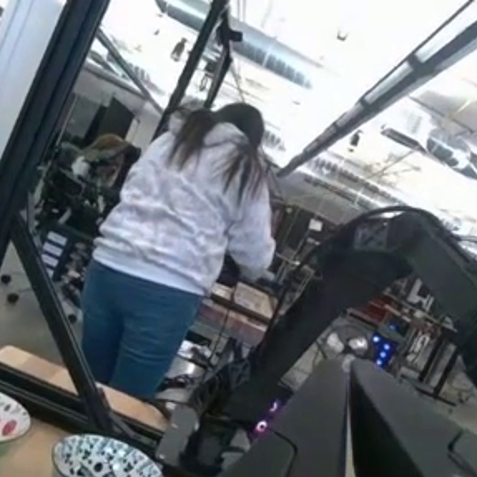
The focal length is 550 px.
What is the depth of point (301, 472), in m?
0.062
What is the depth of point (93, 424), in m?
0.733
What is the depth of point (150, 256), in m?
1.405
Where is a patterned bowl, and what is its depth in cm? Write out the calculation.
Location: (105, 467)
Edge pixels: (55, 467), (158, 467)
Size in the image = 158 - 55 = 103 px
Actual size ≈ 11.5 cm
Depth = focal length · actual size / size in the image = 550 · 11.5 / 103 = 61.4 cm
